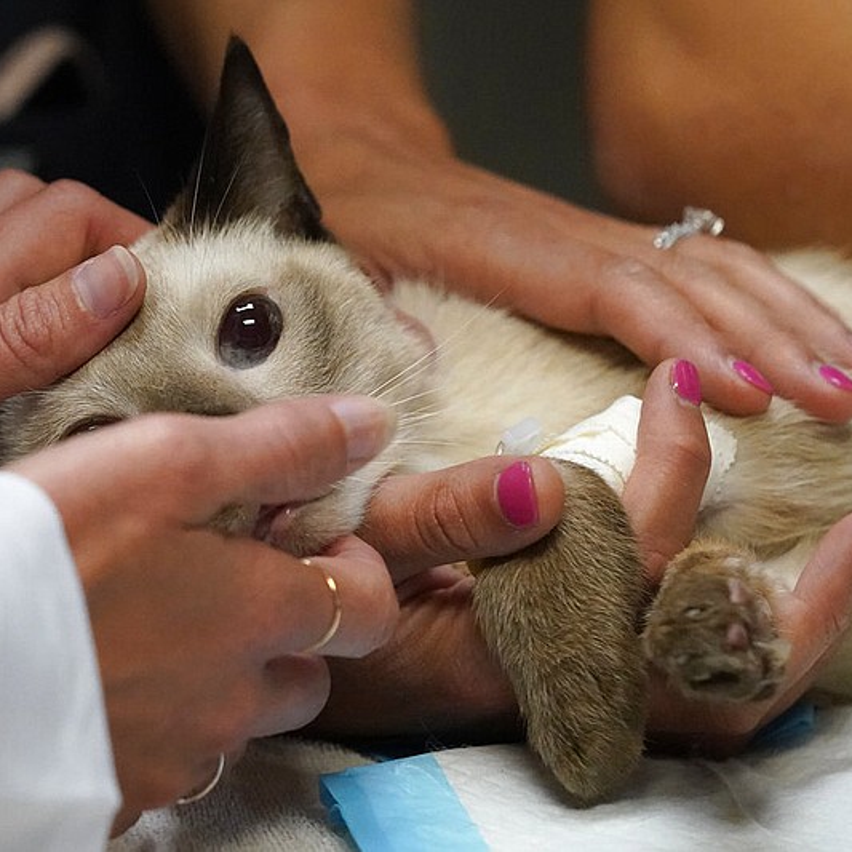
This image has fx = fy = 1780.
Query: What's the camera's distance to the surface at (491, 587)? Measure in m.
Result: 0.453
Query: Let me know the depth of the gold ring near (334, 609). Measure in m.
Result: 0.401
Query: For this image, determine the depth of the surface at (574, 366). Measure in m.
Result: 0.536
